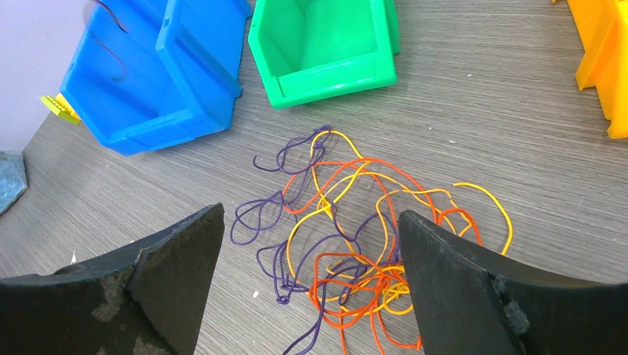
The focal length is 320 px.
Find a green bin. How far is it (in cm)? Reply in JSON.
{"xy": [323, 42], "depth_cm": 35.4}
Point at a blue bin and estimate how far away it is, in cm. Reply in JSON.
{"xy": [151, 103], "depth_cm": 42.1}
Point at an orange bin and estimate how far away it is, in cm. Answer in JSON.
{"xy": [611, 41], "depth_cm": 18.1}
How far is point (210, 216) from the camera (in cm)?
13.4
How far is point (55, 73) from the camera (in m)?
0.628
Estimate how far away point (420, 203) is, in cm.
24.6
